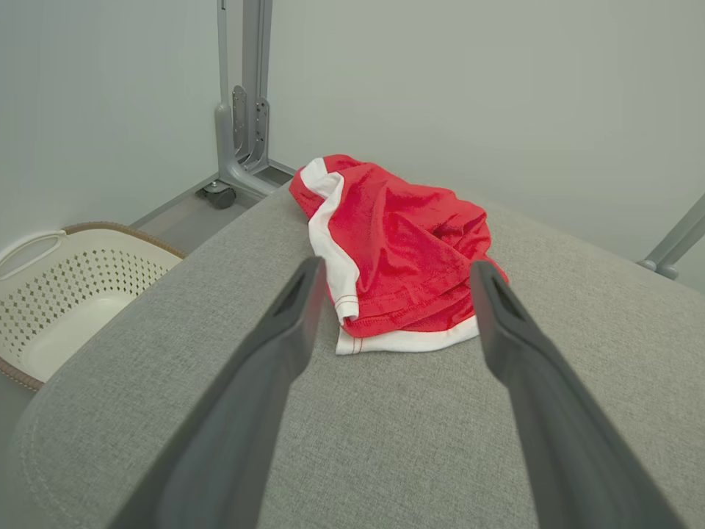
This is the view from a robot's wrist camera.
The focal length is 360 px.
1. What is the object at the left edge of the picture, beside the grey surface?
It is a cream-coloured basket with small holes in its side.
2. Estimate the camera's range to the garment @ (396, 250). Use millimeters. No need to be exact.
317
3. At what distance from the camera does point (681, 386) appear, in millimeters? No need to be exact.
289
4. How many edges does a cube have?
Twelve edges
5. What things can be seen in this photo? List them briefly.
Red and white garment, grey fabric surface, perforated basket, metal frame with a caster, white panels, gripper fingers
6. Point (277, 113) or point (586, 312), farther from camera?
point (277, 113)
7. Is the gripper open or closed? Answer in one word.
Open
